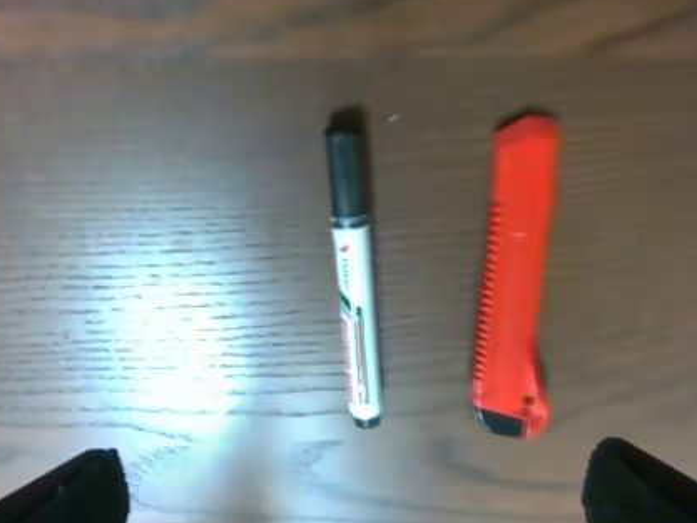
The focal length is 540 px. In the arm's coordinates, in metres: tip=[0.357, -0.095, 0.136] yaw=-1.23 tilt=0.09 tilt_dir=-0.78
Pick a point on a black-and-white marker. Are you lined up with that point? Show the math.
Black-and-white marker: at (351, 278)
Spot straight below the gripper: (322, 239)
Error right in the image ≈ 0.011 m
Error up in the image ≈ -0.013 m
Image right, in the arm's axes = (cos(yaw), sin(yaw)) = (cos(-1.23), sin(-1.23)) = (0.334, -0.942)
Image up, in the arm's axes = (-sin(yaw), cos(yaw)) = (0.942, 0.334)
Move = error right · image right + error up · image up = 0.011 · (0.334, -0.942) + (-0.013) · (0.942, 0.334) = (-0.009, -0.015) m
New position = tip + move = (0.357, -0.095) + (-0.009, -0.015) = (0.348, -0.110) m
Length of the move = √((-0.009)² + (-0.015)²) = 0.017 m
Lined up (within 0.02 m)? 0.017 < 0.02, so yes
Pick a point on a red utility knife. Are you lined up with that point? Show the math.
Red utility knife: at (515, 278)
Spot straight below the gripper: (322, 239)
Error right in the image ≈ 0.082 m
Error up in the image ≈ -0.015 m
Image right, in the arm's axes = (cos(yaw), sin(yaw)) = (cos(-1.23), sin(-1.23)) = (0.334, -0.942)
Image up, in the arm's axes = (-sin(yaw), cos(yaw)) = (0.942, 0.334)
Move = error right · image right + error up · image up = 0.082 · (0.334, -0.942) + (-0.015) · (0.942, 0.334) = (0.013, -0.082) m
New position = tip + move = (0.357, -0.095) + (0.013, -0.082) = (0.370, -0.177) m
Length of the move = √(0.013² + (-0.082)²) = 0.083 m
Lined up (within 0.02 m)? 0.083 ≥ 0.02, so no
